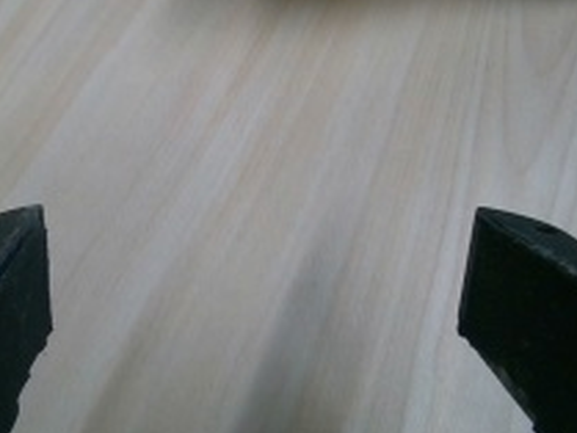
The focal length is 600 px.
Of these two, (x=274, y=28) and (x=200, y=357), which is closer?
(x=200, y=357)

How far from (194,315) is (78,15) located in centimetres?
9.7

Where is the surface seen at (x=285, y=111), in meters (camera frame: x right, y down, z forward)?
(-0.001, -0.029, 0.168)

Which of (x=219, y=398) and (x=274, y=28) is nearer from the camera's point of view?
(x=219, y=398)

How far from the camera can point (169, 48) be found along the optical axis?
0.170 m

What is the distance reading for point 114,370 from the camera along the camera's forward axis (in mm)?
127

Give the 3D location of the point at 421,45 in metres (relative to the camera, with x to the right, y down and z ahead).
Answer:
(0.040, -0.052, 0.189)

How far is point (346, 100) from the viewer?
17.4cm

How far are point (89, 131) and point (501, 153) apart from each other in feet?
0.371

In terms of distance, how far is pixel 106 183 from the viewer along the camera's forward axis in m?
0.147

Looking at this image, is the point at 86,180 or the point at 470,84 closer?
the point at 86,180

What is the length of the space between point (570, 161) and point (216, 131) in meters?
0.100

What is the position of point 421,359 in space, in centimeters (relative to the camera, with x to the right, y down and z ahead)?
(3.0, 3.3, 14.3)

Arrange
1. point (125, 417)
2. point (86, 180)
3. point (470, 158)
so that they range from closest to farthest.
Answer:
point (125, 417) → point (86, 180) → point (470, 158)

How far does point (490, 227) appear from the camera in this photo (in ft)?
0.298

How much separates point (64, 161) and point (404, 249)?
0.291 feet

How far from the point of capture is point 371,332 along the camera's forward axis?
143 mm

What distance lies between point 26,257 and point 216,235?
0.229ft

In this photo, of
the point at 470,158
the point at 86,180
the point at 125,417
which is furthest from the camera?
the point at 470,158

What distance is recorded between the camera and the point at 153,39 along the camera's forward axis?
0.170 meters

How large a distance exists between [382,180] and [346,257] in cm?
2.6

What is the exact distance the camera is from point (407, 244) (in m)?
0.156

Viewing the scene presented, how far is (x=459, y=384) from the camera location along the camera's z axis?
142mm
